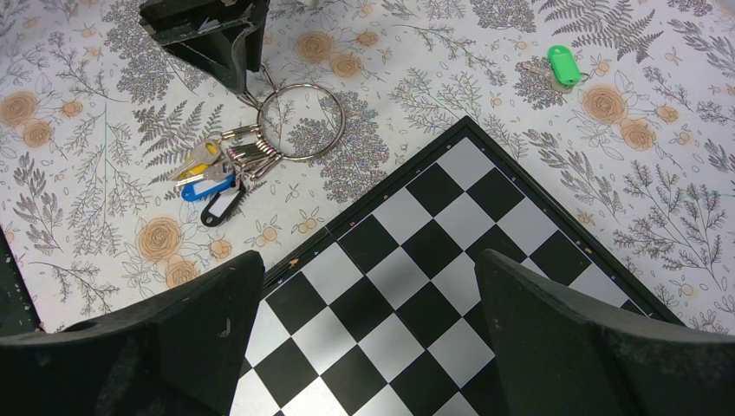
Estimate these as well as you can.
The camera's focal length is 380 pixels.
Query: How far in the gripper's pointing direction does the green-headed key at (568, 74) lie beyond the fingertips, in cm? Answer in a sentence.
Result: For the fingertips to be even with the green-headed key at (568, 74), the arm must advance 24.8 centimeters.
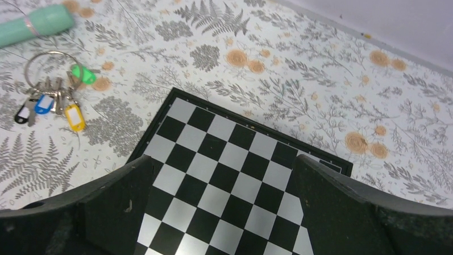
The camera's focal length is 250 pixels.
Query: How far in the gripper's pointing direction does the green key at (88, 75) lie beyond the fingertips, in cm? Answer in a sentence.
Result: For the fingertips to be even with the green key at (88, 75), the arm must advance 26.8 centimeters.
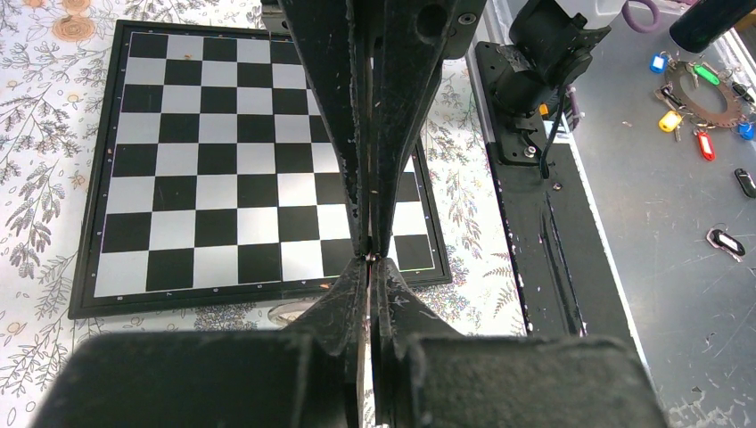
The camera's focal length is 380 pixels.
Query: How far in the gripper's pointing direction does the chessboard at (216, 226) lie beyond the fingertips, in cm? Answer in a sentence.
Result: For the fingertips to be even with the chessboard at (216, 226), the arm must advance 13.0 centimeters.
